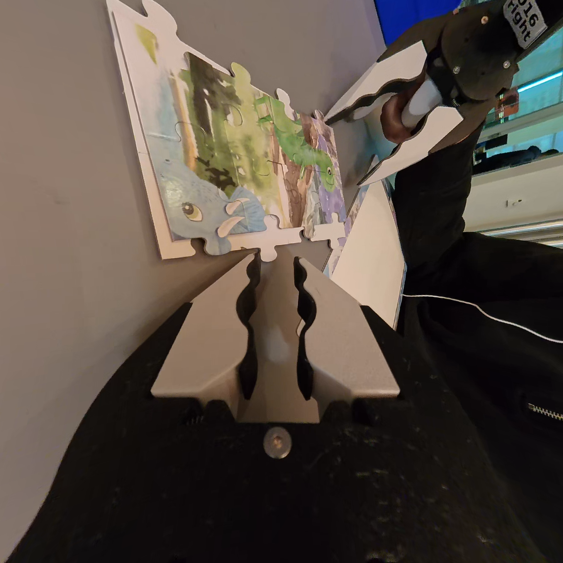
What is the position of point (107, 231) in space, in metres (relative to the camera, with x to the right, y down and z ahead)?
(-0.069, -0.020, 0.094)

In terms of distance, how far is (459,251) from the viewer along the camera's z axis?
39.5 centimetres

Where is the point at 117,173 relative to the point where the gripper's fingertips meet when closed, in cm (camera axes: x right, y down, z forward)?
(-6.8, -3.0, -5.5)

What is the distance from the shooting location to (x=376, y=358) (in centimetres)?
7.3

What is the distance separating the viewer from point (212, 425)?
0.174 feet

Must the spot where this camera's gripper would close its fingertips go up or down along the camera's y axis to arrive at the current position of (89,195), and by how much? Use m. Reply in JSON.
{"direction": "up", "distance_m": 0.018}

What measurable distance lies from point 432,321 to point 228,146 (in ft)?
1.217

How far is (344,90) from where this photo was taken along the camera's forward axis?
26.7cm

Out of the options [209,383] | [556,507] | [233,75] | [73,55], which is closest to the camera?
[209,383]

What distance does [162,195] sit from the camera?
111mm

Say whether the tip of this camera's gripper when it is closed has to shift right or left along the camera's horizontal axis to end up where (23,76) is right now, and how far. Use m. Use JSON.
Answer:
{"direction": "left", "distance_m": 0.086}

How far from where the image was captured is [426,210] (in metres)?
0.366

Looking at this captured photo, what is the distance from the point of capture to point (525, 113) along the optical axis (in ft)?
13.273

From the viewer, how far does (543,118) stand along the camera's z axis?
105.70 inches

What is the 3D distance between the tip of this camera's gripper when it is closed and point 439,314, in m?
0.337

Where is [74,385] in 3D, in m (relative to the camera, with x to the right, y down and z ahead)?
(-0.074, 0.037, 0.084)

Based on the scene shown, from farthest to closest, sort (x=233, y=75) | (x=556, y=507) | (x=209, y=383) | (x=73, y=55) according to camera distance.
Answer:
(x=556, y=507)
(x=233, y=75)
(x=73, y=55)
(x=209, y=383)

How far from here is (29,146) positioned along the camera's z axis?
0.079 m

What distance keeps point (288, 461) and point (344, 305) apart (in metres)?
0.059

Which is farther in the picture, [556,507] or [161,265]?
[556,507]

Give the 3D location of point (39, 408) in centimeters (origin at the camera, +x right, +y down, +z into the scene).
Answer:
(-7.9, 4.2, 7.8)

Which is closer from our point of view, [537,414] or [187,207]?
[187,207]

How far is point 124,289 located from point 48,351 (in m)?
0.030

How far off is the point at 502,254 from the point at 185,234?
1.473ft

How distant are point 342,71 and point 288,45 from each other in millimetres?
111

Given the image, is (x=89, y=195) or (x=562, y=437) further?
(x=562, y=437)

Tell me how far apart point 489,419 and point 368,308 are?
318 mm
